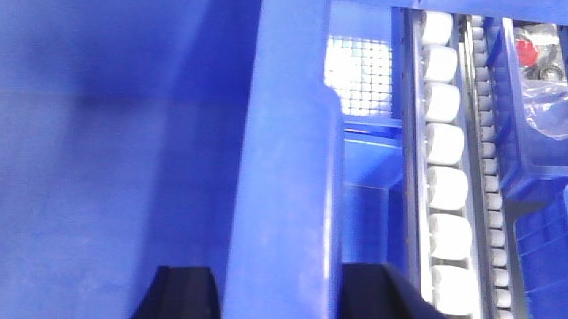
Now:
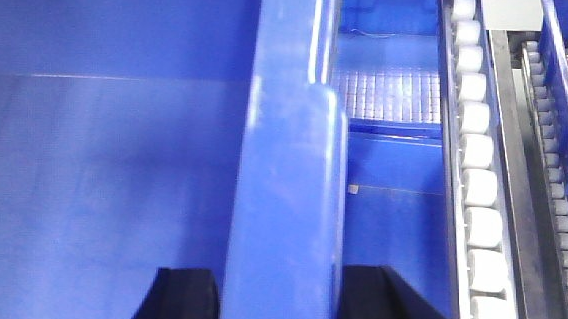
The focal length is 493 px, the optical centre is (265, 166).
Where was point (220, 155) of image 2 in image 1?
[183, 205]
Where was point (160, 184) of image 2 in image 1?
[119, 238]
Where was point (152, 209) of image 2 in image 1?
[111, 267]
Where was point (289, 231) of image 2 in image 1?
moved
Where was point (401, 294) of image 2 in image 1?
on the gripper
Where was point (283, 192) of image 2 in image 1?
moved
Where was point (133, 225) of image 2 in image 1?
[91, 286]
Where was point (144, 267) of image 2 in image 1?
out of view
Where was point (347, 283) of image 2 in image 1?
on the gripper
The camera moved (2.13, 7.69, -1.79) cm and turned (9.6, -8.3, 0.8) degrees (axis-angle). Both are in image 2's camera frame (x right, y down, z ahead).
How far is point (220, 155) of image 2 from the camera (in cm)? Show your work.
Same point in image 1: (183, 205)
Lens distortion: small
Without the rotation = (183, 205) rotated by (-9.6, 8.3, -0.8) degrees = (255, 290)
Shift in y = 290 − 155 = 135 px
Pixels from centre = 290 − 166 = 124 px
Depth = (focal length × move down − pixels from centre × move ahead) / shift = (493 × 7.69 − 124 × (-1.79)) / 135 = (3791.17 − (-221.96)) / 135 = 4013.13 / 135 = 29.7 cm
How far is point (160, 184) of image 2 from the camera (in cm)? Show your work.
Same point in image 1: (119, 238)
Lens distortion: small
Without the rotation = (119, 238) rotated by (-9.6, 8.3, -0.8) degrees = (192, 323)
Shift in y = 323 − 184 = 139 px
Pixels from centre = 323 − 166 = 157 px
Depth = (focal length × move down − pixels from centre × move ahead) / shift = (493 × 7.69 − 157 × (-1.79)) / 139 = (3791.17 − (-281.03)) / 139 = 4072.2 / 139 = 29.3 cm
